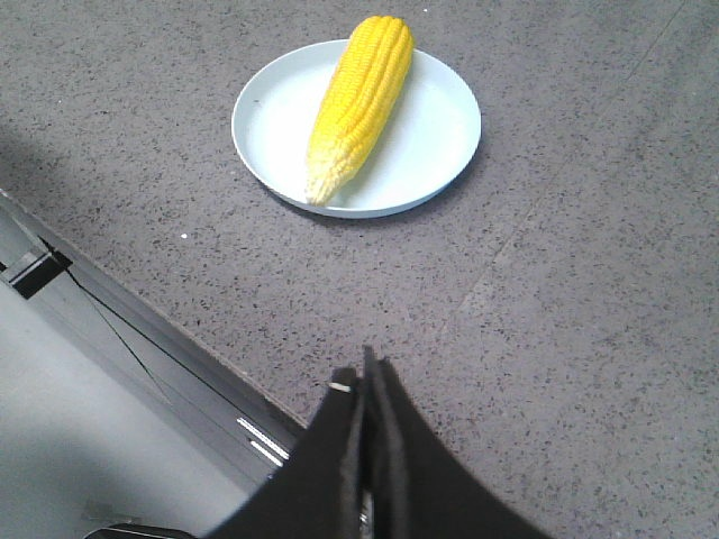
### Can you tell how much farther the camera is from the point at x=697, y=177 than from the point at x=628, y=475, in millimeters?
115mm

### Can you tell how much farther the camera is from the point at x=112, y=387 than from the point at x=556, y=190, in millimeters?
657mm

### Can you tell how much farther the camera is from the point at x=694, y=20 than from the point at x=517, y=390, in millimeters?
202mm

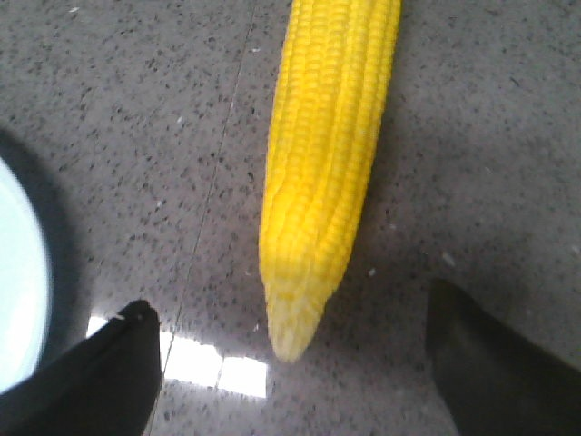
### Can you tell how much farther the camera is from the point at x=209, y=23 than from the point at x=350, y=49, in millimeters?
50mm

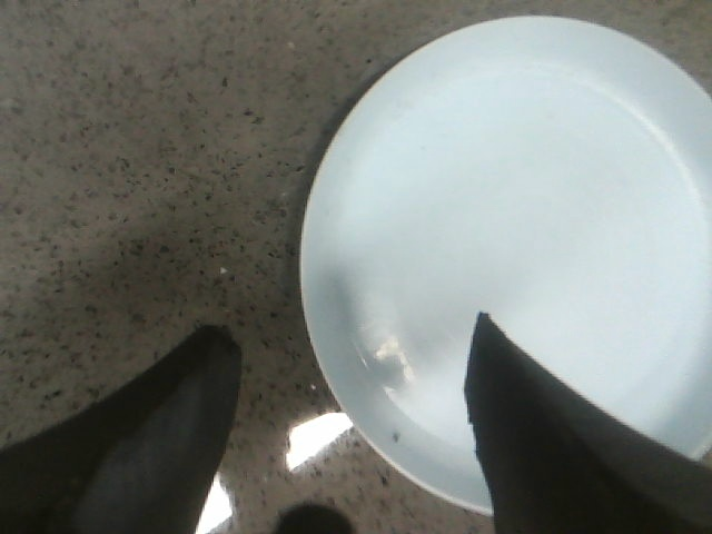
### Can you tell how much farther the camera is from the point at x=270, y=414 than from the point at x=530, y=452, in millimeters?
104mm

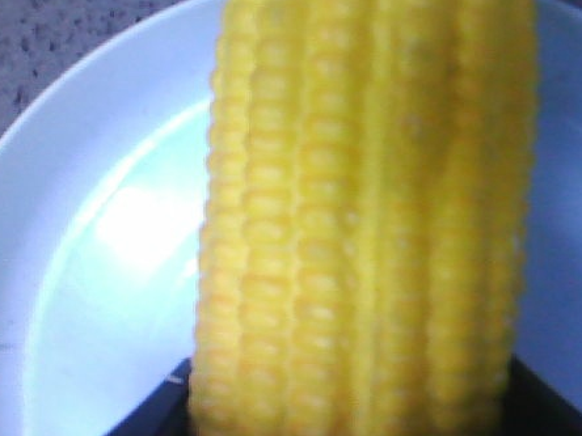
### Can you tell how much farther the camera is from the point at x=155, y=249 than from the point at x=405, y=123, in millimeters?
59mm

